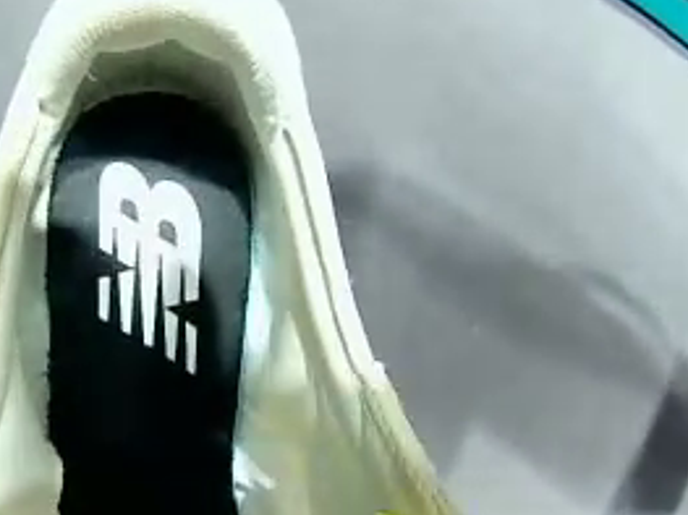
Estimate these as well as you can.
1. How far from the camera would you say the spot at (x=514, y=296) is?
26 centimeters
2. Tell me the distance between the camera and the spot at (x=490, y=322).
25 centimeters
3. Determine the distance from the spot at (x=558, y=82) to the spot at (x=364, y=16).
12 centimeters
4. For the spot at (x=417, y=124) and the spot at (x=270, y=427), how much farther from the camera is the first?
9 centimeters
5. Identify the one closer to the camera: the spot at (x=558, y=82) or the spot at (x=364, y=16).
the spot at (x=364, y=16)
